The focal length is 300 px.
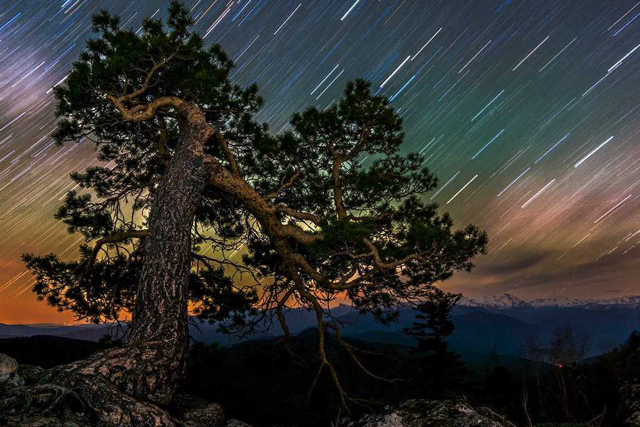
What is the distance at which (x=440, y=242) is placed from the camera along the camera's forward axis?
18.1 feet

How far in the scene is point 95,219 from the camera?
6910 mm

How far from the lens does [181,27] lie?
7.65 metres

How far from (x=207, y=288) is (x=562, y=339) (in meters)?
71.0

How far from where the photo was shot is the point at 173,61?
747cm

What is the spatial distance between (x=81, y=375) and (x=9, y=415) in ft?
2.04

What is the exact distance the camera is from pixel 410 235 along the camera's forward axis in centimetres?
565

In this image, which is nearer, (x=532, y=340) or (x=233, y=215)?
(x=233, y=215)

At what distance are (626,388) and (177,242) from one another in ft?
36.9

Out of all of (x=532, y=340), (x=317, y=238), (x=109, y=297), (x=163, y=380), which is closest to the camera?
(x=163, y=380)

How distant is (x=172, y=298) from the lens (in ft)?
15.6

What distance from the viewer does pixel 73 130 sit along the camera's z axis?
659cm

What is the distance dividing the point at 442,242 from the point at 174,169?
5236 millimetres

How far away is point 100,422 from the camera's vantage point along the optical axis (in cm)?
276

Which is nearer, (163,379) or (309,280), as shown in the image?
(163,379)

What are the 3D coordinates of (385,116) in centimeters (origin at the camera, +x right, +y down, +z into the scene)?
(173, -258, 794)

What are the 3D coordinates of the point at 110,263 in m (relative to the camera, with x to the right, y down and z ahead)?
(-5.02, 1.19, 7.30)

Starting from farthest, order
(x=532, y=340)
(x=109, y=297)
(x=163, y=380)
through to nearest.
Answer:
(x=532, y=340)
(x=109, y=297)
(x=163, y=380)

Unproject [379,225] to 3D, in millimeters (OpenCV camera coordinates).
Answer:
(1492, 280, 7554)

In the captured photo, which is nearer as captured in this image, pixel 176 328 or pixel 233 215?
pixel 176 328

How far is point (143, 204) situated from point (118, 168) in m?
1.29

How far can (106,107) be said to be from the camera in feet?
22.8

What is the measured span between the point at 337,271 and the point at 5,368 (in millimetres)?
4263
